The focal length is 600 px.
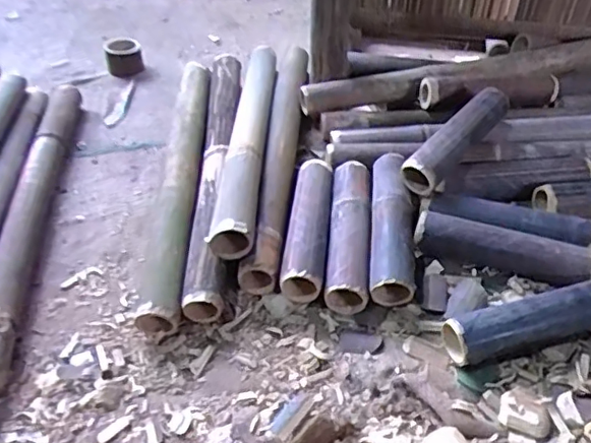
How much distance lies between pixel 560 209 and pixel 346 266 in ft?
1.162

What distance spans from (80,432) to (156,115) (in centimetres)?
65.6

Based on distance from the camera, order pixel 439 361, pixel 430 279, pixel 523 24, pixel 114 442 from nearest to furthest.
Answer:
pixel 114 442 < pixel 439 361 < pixel 430 279 < pixel 523 24

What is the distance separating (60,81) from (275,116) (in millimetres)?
498

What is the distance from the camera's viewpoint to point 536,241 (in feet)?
2.669

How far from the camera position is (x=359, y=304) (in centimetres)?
79.6

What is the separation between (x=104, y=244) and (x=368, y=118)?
1.602 ft

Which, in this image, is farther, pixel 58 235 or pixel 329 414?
pixel 58 235

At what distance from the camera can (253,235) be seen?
0.807 meters

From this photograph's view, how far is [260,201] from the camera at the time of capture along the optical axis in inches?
35.18

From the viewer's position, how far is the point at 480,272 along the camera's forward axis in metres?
0.840

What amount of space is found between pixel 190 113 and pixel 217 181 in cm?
19.9

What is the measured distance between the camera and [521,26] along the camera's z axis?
1211mm

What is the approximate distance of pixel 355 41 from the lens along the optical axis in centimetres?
130.8

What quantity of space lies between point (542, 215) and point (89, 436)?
2.163 ft

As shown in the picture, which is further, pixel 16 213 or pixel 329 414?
pixel 16 213

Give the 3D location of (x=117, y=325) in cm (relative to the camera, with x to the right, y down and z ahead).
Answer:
(-23.1, 13.6, 79.4)

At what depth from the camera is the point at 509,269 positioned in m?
0.831

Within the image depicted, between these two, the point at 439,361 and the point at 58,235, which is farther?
the point at 58,235

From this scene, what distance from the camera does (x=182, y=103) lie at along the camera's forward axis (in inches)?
42.21

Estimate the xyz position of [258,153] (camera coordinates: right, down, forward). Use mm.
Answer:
(-57, -105, 936)

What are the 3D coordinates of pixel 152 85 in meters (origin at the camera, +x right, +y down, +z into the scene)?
(-0.286, -0.272, 1.217)

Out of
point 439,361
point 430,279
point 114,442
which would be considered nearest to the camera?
point 114,442
